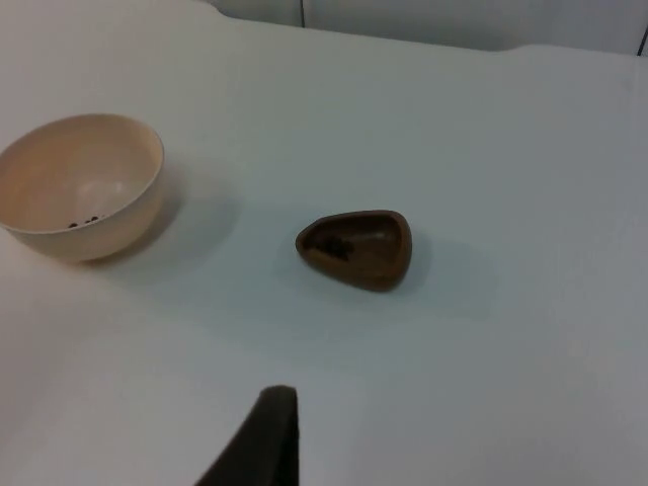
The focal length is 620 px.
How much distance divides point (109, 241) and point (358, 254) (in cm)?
19.8

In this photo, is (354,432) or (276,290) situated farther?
(276,290)

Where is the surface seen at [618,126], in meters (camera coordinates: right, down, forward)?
(0.290, -0.133, 0.613)

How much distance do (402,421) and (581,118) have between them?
0.383 m

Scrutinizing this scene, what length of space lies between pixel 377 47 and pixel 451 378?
448mm

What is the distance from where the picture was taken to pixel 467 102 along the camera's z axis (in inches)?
25.66

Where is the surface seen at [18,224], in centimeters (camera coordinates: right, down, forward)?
(-25.0, -3.0, 51.3)

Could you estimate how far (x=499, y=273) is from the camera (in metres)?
0.498

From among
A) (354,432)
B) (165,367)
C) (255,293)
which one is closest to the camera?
(354,432)

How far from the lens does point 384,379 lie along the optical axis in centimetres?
44.0

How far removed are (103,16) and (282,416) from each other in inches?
32.99

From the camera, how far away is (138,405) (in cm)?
43.7

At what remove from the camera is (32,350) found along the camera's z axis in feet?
1.552

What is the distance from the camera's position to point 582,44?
27.45 inches

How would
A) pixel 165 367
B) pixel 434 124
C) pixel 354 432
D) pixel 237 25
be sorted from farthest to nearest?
pixel 237 25 → pixel 434 124 → pixel 165 367 → pixel 354 432

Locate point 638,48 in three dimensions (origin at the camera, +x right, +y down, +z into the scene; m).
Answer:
(0.345, -0.233, 0.680)

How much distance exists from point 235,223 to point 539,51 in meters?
0.415

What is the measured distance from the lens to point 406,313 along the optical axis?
477mm

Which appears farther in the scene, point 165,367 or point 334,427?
point 165,367

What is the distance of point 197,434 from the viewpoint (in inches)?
16.53

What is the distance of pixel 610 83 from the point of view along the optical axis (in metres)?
0.660

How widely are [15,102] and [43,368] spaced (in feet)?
1.211

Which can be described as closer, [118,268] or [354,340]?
[354,340]
